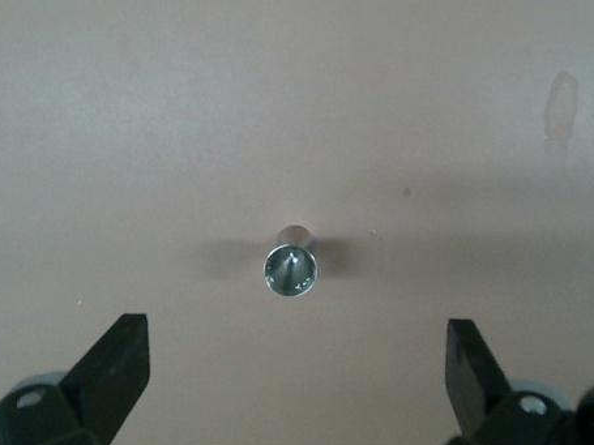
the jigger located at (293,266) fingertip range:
12.2 in.
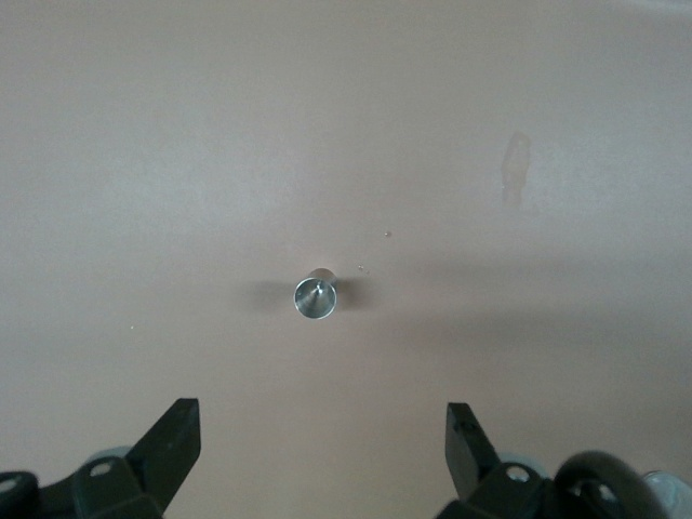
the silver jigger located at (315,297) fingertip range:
13.8 in.
